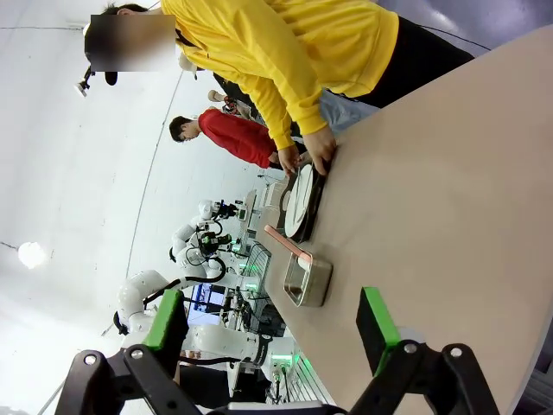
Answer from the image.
What distance separates point 92,215 from the camera? Roughly 4.15m
What distance separates point 239,307 from the camera? Roughly 2.60m
What distance separates point 41,365 from the camera? Roughly 2.56m
